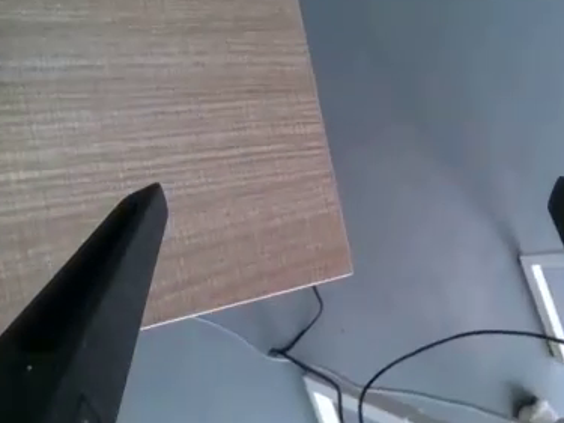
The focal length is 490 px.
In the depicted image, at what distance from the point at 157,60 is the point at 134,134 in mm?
40

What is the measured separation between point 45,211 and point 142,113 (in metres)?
0.065

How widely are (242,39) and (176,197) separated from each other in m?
0.096

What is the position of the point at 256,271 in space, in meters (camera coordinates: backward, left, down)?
(-0.262, 0.013, 0.032)

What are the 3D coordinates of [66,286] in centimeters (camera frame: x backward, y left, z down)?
(-8.8, 3.7, 1.3)

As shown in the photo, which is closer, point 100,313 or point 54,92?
point 100,313

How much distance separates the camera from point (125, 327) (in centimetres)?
9.7

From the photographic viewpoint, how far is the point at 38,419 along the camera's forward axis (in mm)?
66

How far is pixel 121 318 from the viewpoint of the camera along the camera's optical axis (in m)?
0.095

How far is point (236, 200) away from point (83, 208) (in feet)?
0.244

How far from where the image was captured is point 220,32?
0.269 metres

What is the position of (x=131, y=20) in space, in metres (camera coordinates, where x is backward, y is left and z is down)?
(-0.251, 0.074, -0.095)

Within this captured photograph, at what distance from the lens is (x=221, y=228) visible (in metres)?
0.258

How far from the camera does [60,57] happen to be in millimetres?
236

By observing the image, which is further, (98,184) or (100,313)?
(98,184)

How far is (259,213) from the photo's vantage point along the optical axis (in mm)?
267

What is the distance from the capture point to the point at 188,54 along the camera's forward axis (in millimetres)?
261

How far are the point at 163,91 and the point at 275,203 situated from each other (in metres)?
0.082

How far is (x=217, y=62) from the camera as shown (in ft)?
0.875

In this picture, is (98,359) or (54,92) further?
(54,92)

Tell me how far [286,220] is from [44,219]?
0.119 m
